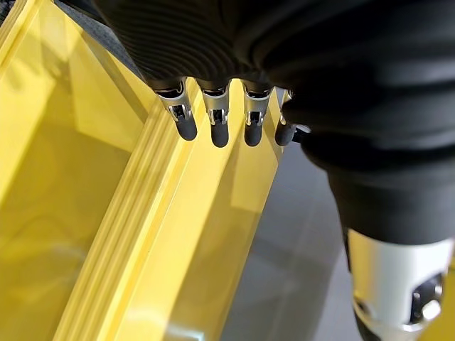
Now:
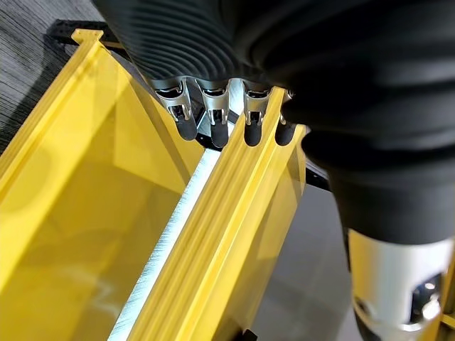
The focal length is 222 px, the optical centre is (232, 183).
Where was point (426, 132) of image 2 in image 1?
on the gripper
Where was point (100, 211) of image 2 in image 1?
[70, 180]
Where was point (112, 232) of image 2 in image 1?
[88, 203]
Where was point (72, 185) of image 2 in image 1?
[31, 150]
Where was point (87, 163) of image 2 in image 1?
[44, 127]
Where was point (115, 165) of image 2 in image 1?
[77, 130]
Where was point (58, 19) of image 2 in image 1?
out of view
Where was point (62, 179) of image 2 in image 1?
[19, 144]
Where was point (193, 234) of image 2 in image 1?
[142, 160]
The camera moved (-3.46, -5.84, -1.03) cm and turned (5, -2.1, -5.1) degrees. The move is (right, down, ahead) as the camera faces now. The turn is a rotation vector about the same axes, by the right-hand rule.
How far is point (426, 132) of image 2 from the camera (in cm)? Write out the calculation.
In image 1: it moves with the camera, so can't triangulate
Estimated depth ≈ 4.6 cm
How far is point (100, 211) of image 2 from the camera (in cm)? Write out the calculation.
In image 1: (70, 180)
Lens distortion: small
Without the rotation = (70, 180) rotated by (-5, 2.1, 5.1) degrees = (82, 186)
Shift in y = 186 − 211 = -25 px
Pixels from centre = 186 − 183 = 3 px
Depth = (focal length × move down − pixels from centre × move ahead) ÷ shift = (222 × (-5.84) − 3 × (-1.03)) ÷ (-25) = (-1296.48 − (-3.09)) ÷ (-25) = -1293.39 ÷ (-25) = 51.7 cm
